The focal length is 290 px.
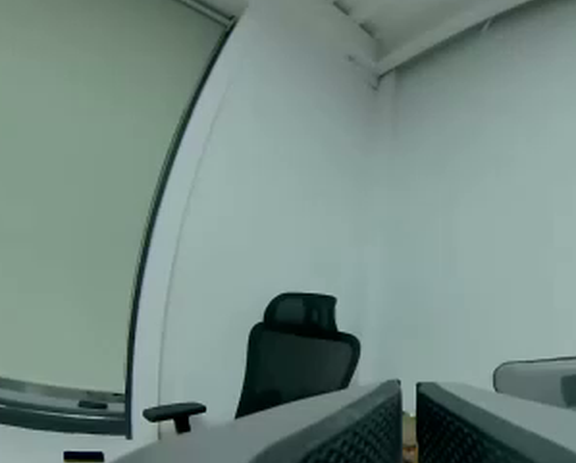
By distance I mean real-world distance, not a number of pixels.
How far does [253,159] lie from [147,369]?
0.96 m

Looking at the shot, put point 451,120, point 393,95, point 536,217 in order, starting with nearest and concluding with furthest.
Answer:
point 536,217 → point 451,120 → point 393,95

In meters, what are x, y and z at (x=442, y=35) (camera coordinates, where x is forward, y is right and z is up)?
(1.377, 0.806, 1.194)

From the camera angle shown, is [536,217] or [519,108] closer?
[536,217]

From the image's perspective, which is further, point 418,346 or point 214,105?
point 214,105

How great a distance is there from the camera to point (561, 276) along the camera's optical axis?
26.84 inches

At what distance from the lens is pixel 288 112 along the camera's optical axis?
1516 millimetres

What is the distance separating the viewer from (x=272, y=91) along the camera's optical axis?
4.870ft

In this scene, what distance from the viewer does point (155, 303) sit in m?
1.13

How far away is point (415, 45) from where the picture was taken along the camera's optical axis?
1524 millimetres

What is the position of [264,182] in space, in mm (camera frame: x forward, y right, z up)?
(1409, -111, 226)

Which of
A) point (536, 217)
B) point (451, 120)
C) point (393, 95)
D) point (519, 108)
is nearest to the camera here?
point (536, 217)

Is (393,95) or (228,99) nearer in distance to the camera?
(228,99)

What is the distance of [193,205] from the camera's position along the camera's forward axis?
125.5 cm

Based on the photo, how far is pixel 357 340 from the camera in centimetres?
103.8

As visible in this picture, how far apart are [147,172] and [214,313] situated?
668 mm

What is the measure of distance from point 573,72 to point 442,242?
1.00m

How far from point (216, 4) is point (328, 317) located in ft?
5.74

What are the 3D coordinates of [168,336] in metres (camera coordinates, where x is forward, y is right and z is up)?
(1.132, -0.471, -0.386)

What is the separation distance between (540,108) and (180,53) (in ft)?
5.74

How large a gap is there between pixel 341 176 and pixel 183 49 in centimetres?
107.7

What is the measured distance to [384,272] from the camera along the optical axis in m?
1.45

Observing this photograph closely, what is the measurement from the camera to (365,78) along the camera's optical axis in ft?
6.04
